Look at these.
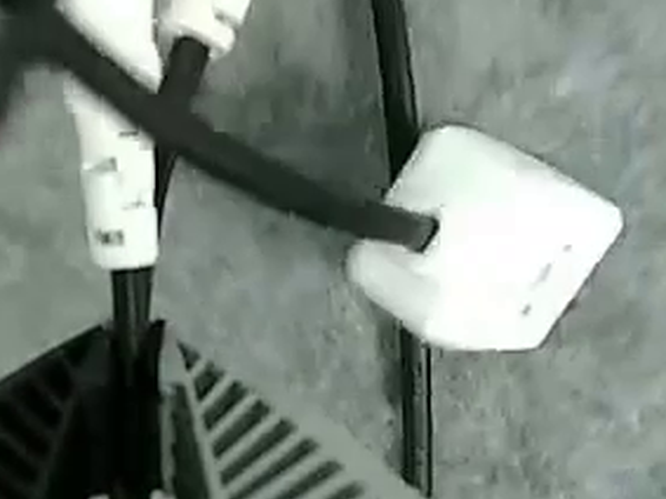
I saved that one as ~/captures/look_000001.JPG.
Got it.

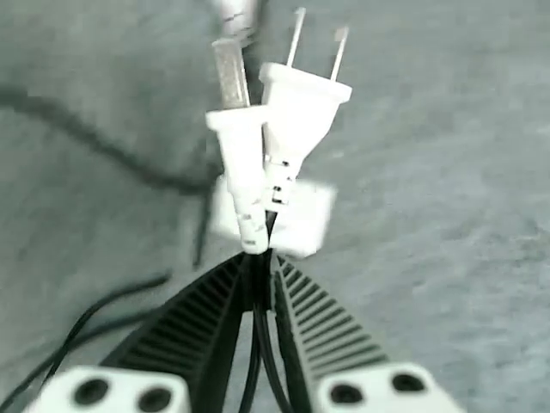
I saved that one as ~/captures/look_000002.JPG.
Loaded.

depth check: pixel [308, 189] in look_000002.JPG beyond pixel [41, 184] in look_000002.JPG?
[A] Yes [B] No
B
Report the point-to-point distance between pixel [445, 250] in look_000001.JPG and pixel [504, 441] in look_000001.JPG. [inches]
2 inches.
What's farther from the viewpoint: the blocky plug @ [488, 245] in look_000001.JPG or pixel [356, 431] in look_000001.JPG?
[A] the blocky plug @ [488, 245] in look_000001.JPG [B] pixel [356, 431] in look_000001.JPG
B
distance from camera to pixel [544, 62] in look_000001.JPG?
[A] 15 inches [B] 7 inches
B
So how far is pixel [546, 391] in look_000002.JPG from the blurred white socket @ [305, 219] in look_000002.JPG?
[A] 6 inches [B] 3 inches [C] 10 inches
A
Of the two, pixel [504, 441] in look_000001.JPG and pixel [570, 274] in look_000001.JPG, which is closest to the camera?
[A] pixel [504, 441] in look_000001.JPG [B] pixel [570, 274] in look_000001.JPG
B
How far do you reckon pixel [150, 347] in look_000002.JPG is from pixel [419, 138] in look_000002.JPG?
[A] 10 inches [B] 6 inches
B
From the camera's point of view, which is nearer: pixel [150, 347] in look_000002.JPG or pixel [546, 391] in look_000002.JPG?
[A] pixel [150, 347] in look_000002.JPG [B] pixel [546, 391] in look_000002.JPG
A
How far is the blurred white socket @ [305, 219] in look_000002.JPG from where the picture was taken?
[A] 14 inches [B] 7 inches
B
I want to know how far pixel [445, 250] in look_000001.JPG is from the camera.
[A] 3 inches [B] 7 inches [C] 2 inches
B
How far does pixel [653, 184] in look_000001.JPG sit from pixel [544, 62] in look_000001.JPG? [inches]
1 inch.
